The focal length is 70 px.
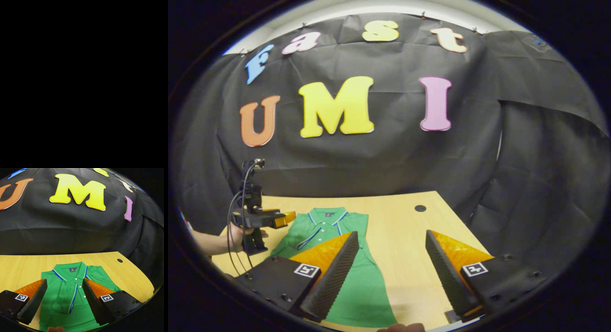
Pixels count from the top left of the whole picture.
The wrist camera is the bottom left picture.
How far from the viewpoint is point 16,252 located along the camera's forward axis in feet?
0.970

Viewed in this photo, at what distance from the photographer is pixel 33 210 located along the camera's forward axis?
0.247 m

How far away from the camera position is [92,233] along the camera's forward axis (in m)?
0.444

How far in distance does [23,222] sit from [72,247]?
12.70 inches

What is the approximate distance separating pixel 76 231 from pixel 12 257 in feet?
1.357

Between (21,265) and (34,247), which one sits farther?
(34,247)

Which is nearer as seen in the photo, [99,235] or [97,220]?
[97,220]

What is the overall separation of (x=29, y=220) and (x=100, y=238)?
44.6 centimetres

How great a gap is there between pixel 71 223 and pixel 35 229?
0.186 m

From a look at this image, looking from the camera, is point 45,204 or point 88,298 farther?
point 45,204

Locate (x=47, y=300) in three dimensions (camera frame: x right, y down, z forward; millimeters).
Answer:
(-91, 172, 149)

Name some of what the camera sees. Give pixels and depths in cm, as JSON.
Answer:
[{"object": "green polo shirt", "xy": [62, 291], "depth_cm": 19.6}, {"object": "wooden table", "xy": [17, 270], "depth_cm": 21.1}]

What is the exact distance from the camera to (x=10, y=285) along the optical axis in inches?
5.10

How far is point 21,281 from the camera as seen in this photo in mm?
174

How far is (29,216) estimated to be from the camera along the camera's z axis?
9.82 inches

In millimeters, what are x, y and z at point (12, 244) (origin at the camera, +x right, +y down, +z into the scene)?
(-376, -36, 263)

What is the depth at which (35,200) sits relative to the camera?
22.5cm

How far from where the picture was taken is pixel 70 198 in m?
0.290
